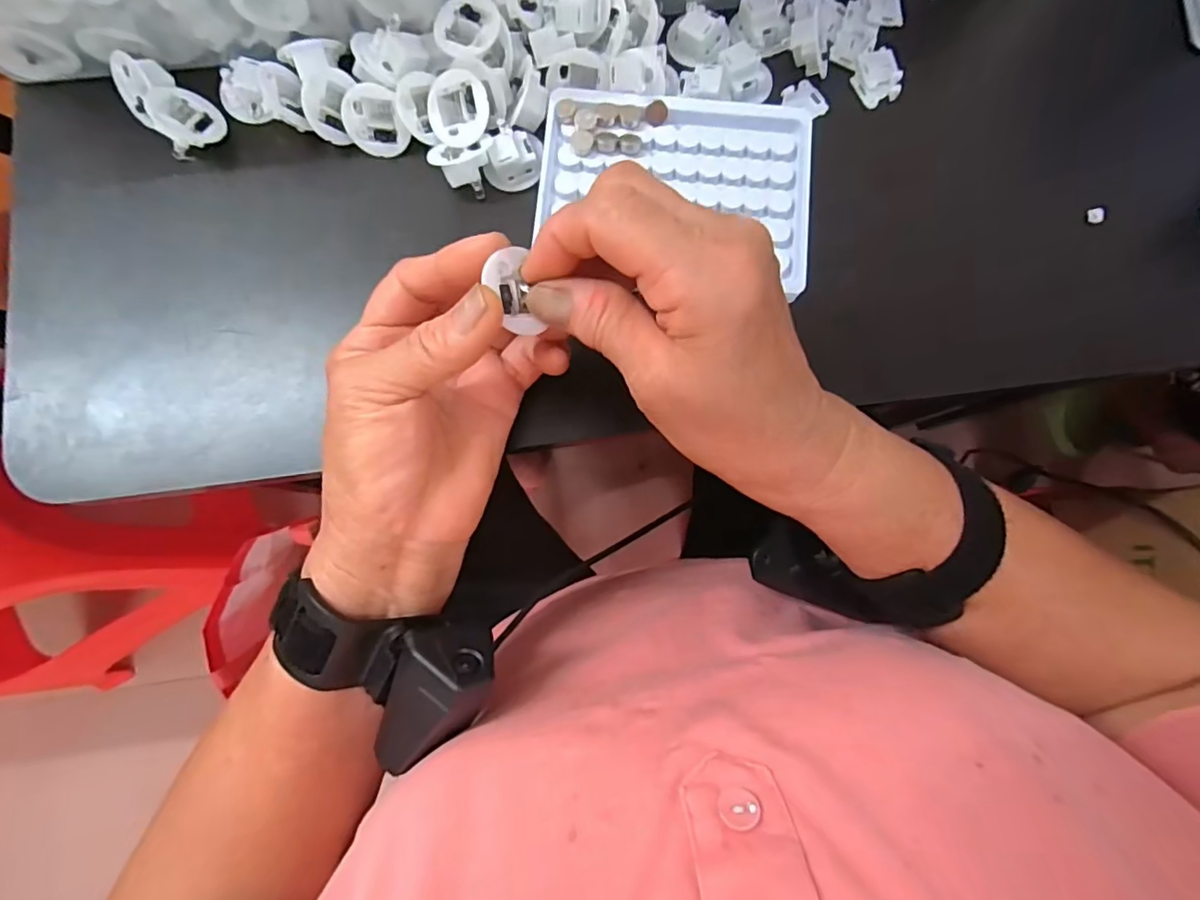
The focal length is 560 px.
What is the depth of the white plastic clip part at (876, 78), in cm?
29.6
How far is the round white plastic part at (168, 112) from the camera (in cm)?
28.4
